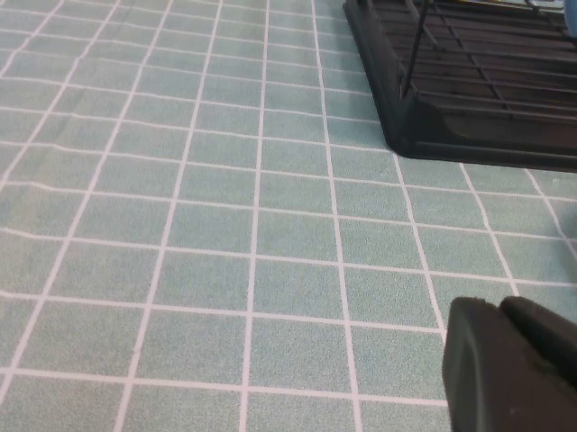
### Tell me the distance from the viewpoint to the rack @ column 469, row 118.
38.6 cm.

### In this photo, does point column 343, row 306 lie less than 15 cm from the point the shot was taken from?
No.

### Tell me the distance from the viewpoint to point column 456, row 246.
33.3 cm.

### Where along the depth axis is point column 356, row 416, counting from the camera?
24.0 cm.

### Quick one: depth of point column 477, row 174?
39.5 cm.

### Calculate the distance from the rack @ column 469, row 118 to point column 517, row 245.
10.1 cm.

